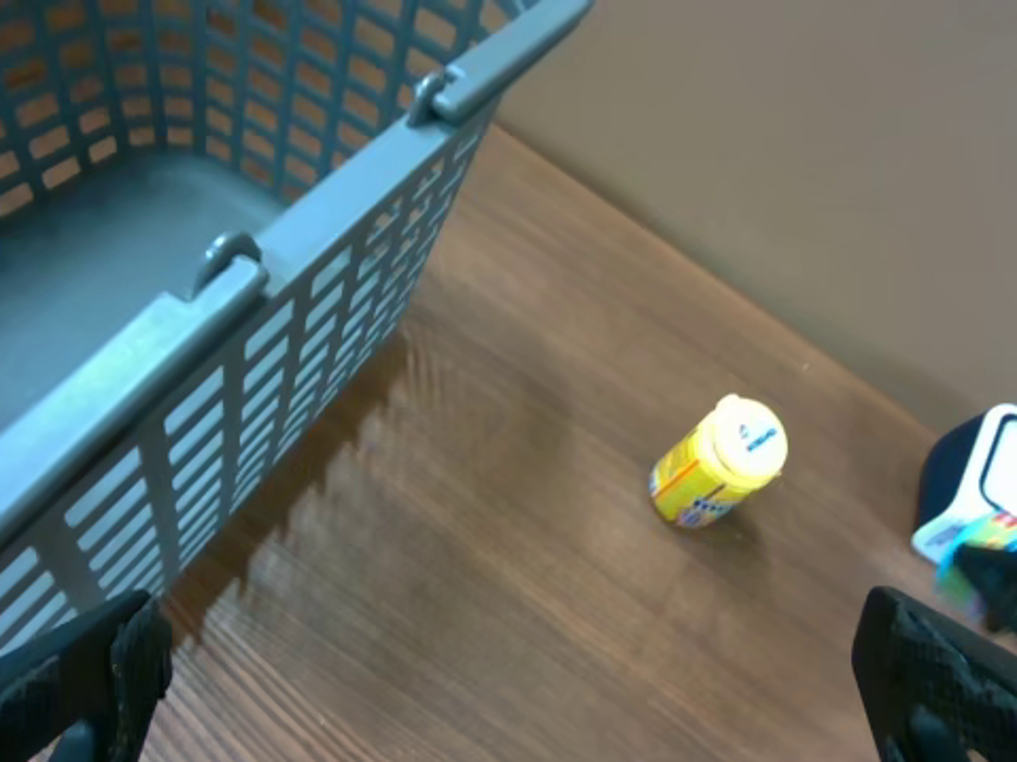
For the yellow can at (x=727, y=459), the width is 2.0 inches.
